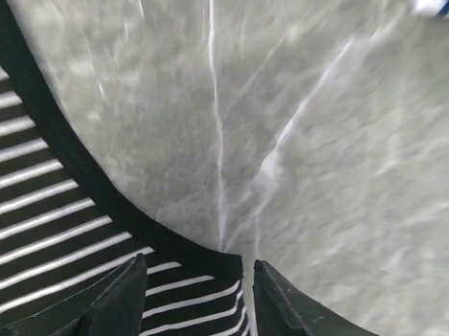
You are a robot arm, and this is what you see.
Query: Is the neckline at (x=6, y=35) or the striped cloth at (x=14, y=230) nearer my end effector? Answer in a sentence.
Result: The striped cloth sits closer.
